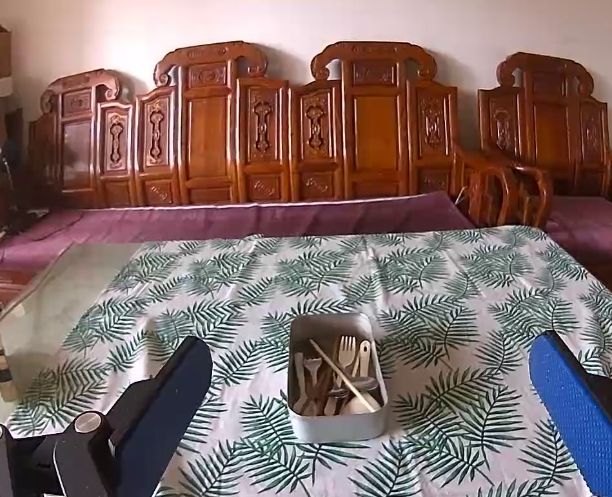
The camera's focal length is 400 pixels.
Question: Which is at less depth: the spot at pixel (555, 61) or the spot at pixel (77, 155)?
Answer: Closer: the spot at pixel (555, 61)

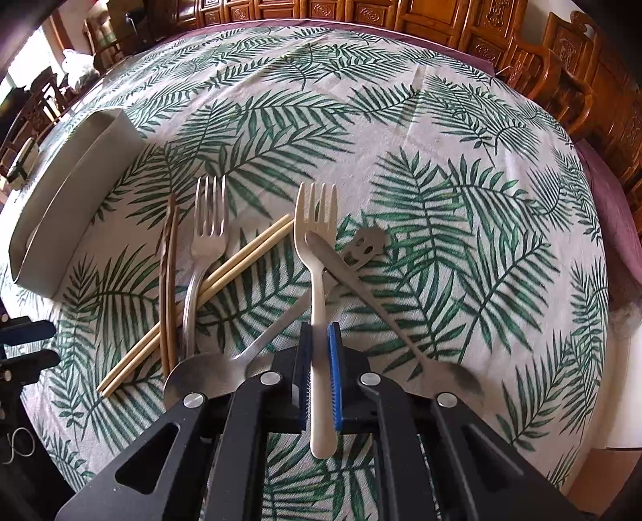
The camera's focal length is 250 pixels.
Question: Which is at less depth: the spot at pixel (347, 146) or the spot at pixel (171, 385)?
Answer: Closer: the spot at pixel (171, 385)

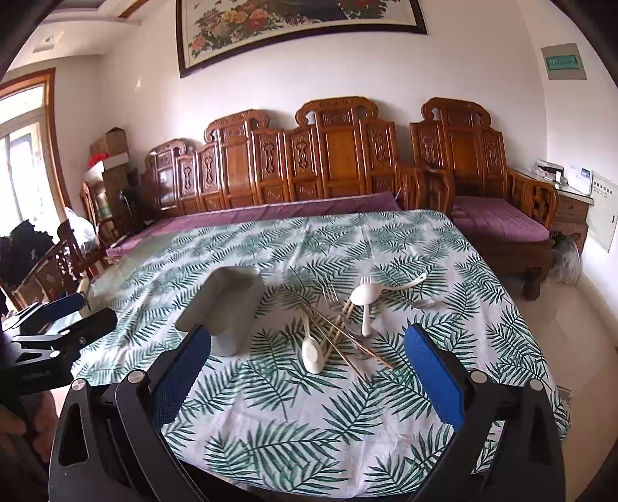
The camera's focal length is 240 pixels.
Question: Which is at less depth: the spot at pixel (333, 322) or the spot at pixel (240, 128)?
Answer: Closer: the spot at pixel (333, 322)

